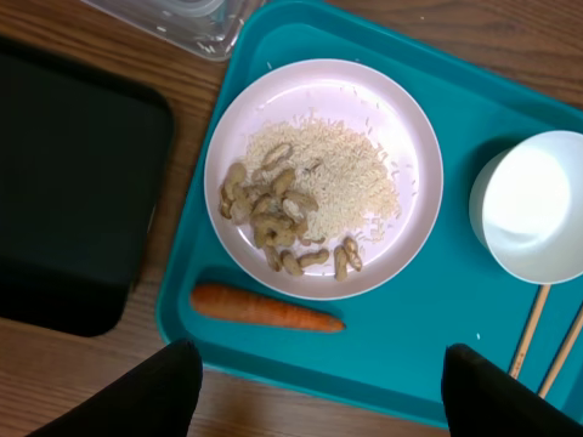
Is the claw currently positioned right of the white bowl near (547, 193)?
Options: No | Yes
No
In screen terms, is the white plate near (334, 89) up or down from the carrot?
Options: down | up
up
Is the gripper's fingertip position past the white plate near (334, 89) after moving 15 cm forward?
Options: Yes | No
No
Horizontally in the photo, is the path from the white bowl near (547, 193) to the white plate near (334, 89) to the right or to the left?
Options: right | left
left
